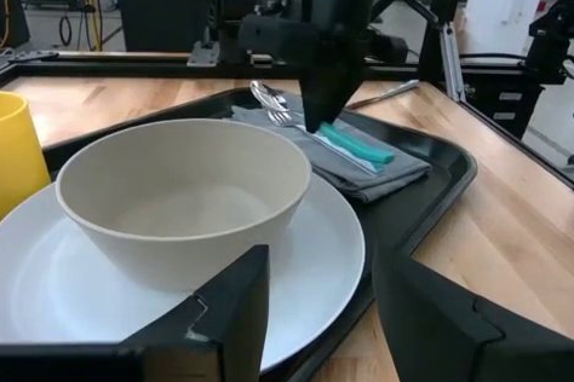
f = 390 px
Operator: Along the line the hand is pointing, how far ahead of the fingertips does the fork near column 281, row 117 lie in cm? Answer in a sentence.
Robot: The approach depth from the fingertips to the fork near column 281, row 117 is about 42 cm.
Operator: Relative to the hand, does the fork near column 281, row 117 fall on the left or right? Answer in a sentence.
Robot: Aligning the TCP with the fork near column 281, row 117 requires a shift to the left.
